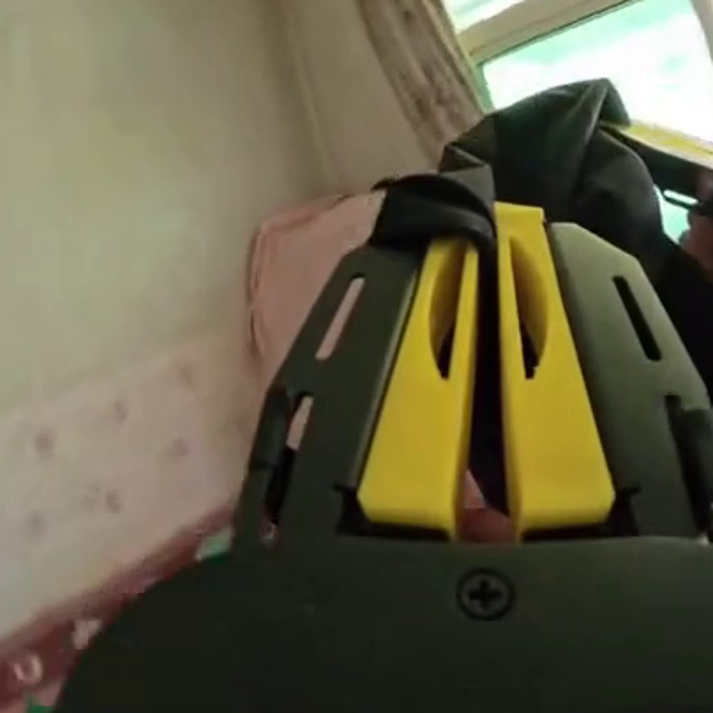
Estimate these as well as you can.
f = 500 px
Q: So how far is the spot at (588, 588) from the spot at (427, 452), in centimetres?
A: 3.1
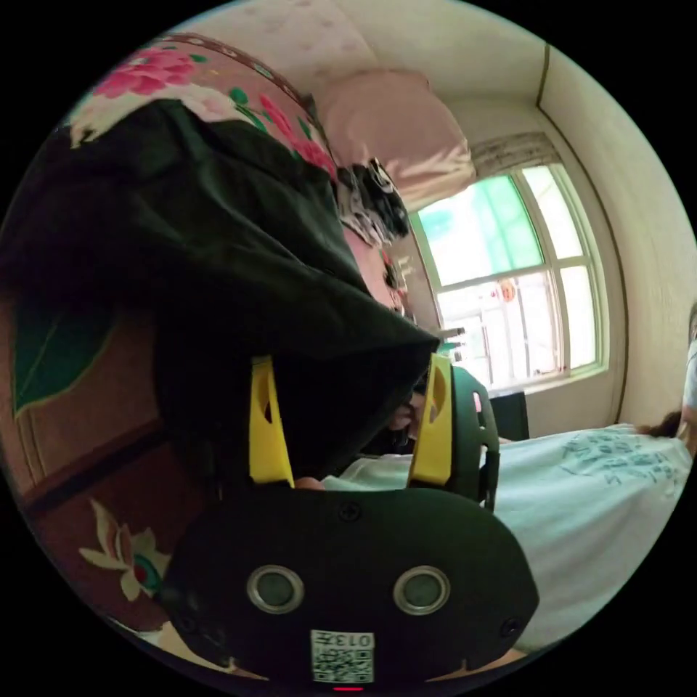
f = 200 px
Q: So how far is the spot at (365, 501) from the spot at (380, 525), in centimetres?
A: 0.8
